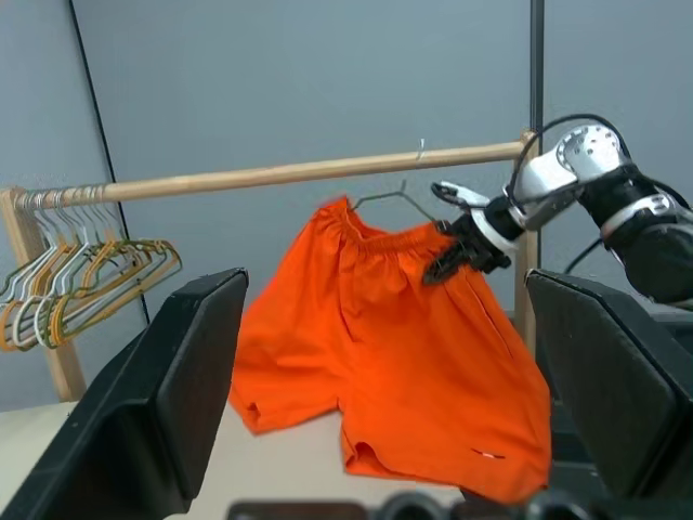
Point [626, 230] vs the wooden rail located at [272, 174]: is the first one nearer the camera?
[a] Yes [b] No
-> a
